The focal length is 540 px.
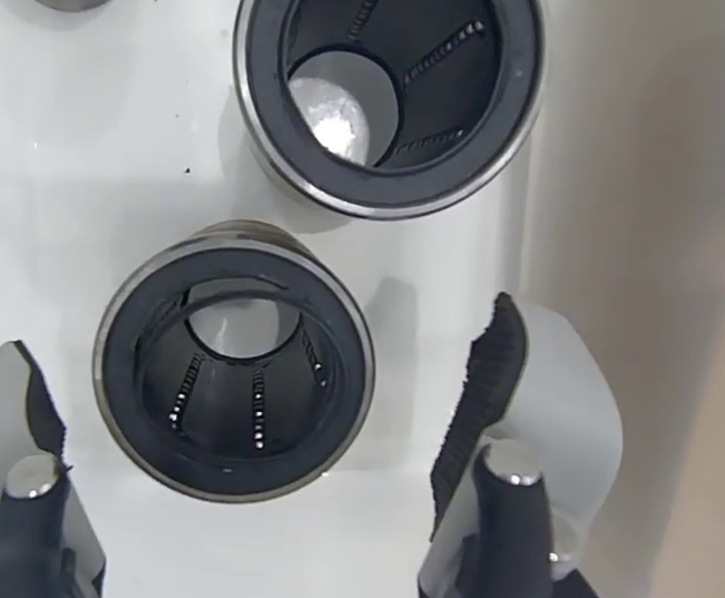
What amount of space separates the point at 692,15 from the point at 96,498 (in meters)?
0.204

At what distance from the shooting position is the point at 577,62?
151mm

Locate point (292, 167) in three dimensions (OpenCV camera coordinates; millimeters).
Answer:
(-12, -22, 91)

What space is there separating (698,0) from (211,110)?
0.379 feet

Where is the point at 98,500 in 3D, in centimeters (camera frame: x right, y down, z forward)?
(-8.9, 6.8, 16.7)

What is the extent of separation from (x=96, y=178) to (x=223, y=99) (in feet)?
0.143

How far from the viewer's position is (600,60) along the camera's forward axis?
0.141m

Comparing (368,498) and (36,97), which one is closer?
(36,97)

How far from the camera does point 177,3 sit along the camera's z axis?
14.5 centimetres

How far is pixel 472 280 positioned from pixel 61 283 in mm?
127

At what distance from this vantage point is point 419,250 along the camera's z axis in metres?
0.170

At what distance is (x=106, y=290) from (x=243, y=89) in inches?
3.78

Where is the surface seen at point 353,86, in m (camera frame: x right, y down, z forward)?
(-0.003, -0.061, 0.156)

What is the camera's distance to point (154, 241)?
0.155 m

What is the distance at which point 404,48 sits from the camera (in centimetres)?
13.3

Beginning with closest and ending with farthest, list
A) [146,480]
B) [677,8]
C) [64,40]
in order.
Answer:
[677,8] → [64,40] → [146,480]

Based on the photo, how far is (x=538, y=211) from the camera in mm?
167

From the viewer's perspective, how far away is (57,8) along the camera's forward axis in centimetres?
13.7

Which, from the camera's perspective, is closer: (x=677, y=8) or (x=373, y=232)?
(x=677, y=8)

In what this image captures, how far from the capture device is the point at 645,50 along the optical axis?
0.407ft

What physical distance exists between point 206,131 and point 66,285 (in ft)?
0.207

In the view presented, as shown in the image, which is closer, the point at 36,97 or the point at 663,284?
the point at 663,284

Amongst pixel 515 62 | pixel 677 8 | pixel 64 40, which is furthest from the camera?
pixel 64 40
